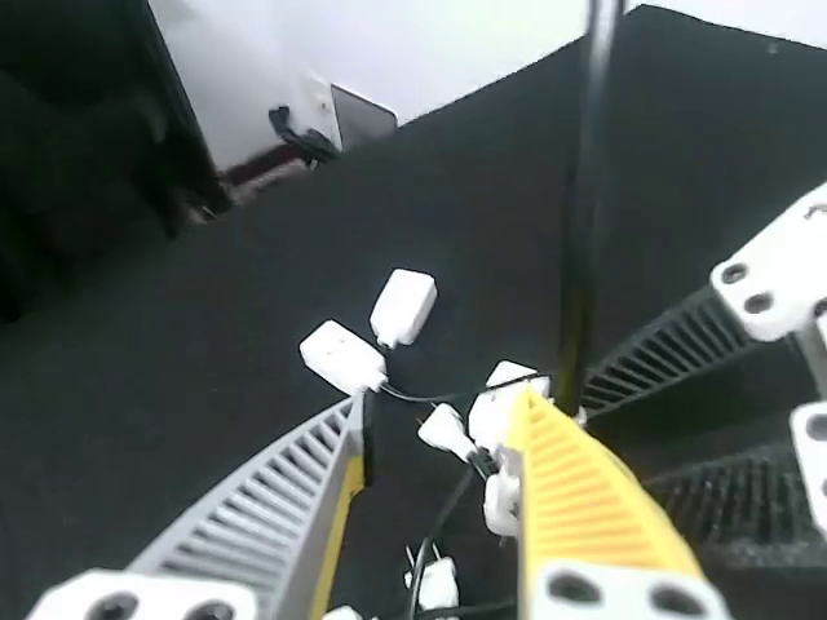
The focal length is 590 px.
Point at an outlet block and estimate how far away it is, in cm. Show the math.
Position in the image: (339, 355)
Opposite edges: (328, 383), (361, 338)
Apparent size = sqrt((361 - 328)^2 + (383 - 338)^2) = 56 px
Real size ≈ 3.4 cm
Distance from the camera = focal length * real size / apparent size = 590 * 3.4 / 56 = 35.8 cm
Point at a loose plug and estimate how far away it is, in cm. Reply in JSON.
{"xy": [446, 432], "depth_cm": 32.0}
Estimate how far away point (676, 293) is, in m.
0.369
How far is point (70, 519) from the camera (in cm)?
32.6
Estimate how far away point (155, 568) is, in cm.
7.8
